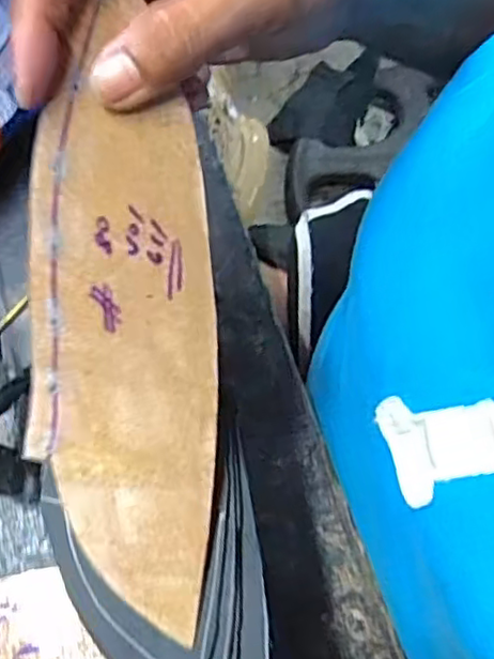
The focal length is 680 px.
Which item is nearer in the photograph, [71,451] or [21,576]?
[71,451]

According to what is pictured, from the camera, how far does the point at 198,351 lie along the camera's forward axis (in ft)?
0.802

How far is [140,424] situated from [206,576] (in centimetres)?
5.9

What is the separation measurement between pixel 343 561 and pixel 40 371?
18.8 cm

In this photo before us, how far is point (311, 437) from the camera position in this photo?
1.181 ft

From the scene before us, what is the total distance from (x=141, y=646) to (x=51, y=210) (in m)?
0.151

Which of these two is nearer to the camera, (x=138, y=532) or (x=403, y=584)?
(x=138, y=532)

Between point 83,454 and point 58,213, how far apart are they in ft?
0.269

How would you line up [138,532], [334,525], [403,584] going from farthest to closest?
[334,525], [403,584], [138,532]

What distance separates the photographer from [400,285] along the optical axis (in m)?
0.269

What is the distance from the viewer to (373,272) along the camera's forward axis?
0.943 feet

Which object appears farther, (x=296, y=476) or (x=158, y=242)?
(x=296, y=476)

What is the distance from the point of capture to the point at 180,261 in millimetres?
244

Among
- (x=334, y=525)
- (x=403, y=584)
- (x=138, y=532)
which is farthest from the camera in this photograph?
(x=334, y=525)

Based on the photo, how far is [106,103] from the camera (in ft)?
0.756

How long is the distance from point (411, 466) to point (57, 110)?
0.177 m

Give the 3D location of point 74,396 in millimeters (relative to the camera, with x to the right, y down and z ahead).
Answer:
(-61, 24, 234)

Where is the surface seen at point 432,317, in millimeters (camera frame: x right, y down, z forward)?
(65, -3, 254)

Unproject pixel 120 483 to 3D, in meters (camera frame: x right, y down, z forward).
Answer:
(-0.045, 0.054, 0.233)

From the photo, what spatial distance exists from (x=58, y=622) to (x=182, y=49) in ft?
0.840

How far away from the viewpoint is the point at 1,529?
0.331 m

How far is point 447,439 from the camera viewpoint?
246mm

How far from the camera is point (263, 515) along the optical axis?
344mm
